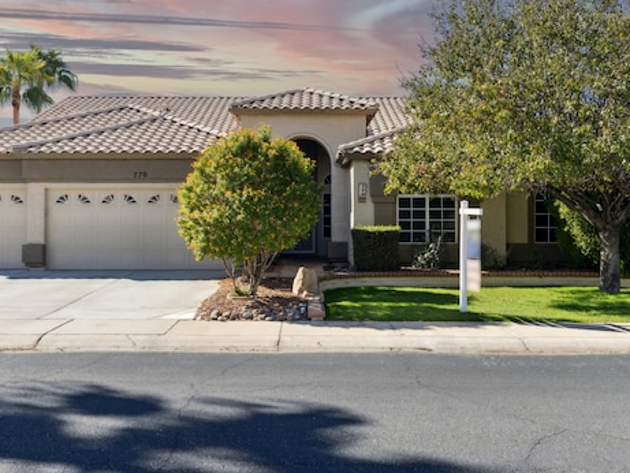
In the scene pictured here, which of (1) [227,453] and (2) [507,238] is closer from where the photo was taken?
(1) [227,453]

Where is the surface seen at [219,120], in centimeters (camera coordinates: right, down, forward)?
(-384, -464, 2365)

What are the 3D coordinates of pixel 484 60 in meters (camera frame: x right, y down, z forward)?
(3.55, -3.69, 12.43)

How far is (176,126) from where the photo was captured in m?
19.7

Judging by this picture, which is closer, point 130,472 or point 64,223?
point 130,472

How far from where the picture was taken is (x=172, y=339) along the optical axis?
9173 millimetres

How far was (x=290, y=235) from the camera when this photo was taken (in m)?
11.8

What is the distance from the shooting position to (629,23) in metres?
11.1

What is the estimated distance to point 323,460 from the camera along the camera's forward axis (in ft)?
16.2

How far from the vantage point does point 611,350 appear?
8947mm

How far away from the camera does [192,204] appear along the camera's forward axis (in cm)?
1153

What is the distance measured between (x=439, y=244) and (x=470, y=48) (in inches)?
241

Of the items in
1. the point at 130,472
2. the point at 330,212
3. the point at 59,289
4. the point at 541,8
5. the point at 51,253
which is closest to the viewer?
the point at 130,472

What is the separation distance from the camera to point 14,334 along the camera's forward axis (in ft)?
30.6

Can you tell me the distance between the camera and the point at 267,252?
1211cm

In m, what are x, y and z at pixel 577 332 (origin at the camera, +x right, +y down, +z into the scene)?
(4.25, 1.56, 9.75)

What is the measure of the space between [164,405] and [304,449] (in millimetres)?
1825

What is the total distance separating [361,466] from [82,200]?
15.3 m

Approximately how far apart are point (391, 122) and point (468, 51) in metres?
9.28

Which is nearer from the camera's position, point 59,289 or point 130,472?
point 130,472

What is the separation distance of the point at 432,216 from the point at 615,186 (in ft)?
18.4

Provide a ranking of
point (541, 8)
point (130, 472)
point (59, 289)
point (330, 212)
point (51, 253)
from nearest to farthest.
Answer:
point (130, 472)
point (541, 8)
point (59, 289)
point (51, 253)
point (330, 212)

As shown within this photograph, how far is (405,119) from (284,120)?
18.0 ft
